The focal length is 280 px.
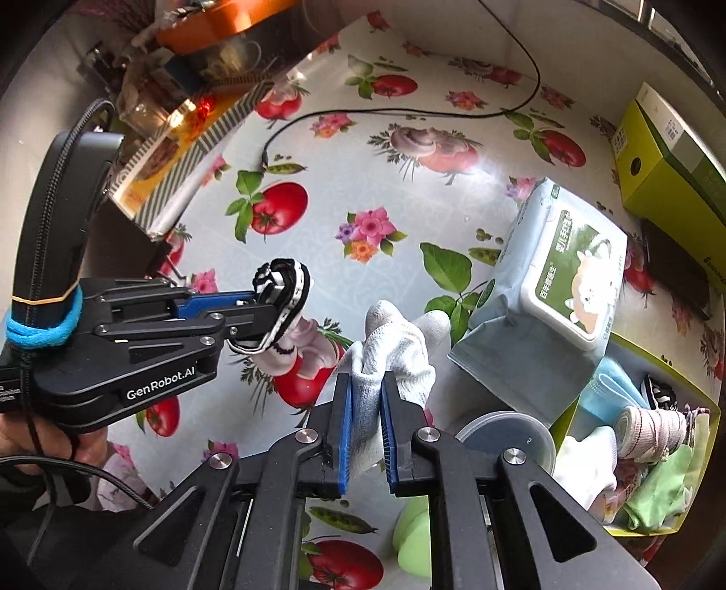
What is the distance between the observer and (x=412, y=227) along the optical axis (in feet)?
0.776

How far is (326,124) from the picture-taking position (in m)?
0.296

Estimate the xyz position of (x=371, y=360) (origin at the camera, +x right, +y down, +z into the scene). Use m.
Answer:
(0.004, 0.022, 0.115)

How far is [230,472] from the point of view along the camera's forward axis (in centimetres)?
6.0

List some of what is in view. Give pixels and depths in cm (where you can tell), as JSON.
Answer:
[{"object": "rolled bandage", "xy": [649, 431]}, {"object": "yellow-green tray", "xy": [652, 472]}, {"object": "round lidded tub", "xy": [508, 436], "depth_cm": 12.8}, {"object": "green bowl", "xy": [413, 535], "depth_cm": 11.9}, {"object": "sock", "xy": [283, 290], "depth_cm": 16.9}, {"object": "pale blue wipes pack", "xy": [553, 294], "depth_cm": 13.5}]

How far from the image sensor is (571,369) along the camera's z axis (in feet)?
0.443

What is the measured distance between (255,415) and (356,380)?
15.1 centimetres

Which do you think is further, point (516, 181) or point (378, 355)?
point (516, 181)

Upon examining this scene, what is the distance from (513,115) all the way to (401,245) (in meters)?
0.261

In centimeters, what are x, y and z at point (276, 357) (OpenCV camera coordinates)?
(-7.3, 4.1, 22.6)

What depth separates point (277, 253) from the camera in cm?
25.4

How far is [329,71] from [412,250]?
320 millimetres

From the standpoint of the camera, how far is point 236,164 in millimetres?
299

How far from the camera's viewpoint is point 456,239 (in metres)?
0.226

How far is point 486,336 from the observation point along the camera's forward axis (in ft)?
0.532

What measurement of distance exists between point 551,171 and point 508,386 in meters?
0.244

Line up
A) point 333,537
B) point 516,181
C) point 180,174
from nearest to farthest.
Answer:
point 333,537 < point 516,181 < point 180,174

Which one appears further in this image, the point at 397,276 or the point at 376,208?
the point at 376,208
